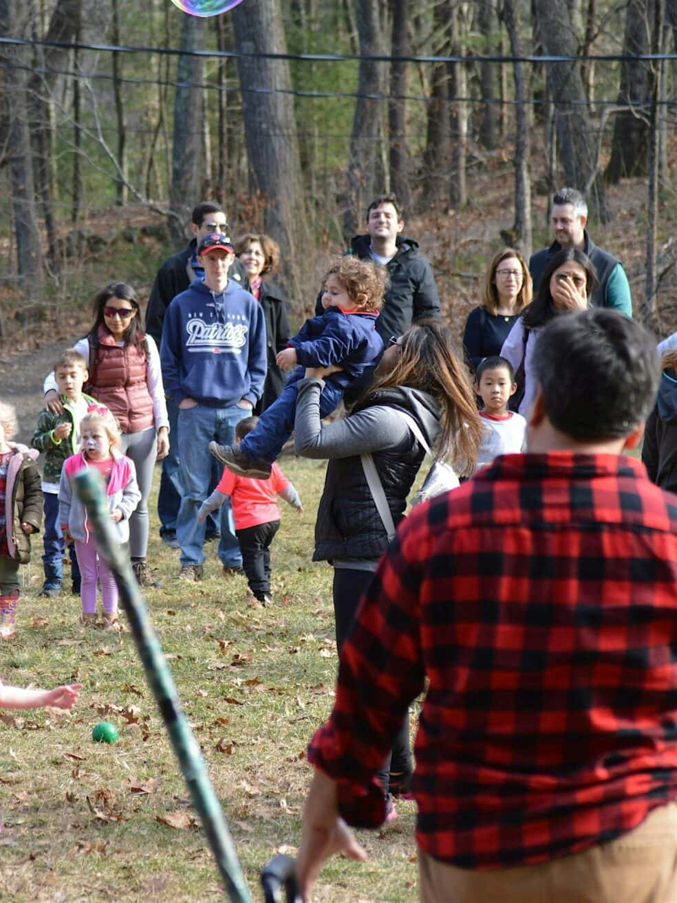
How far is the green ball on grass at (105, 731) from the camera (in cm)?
1239.0
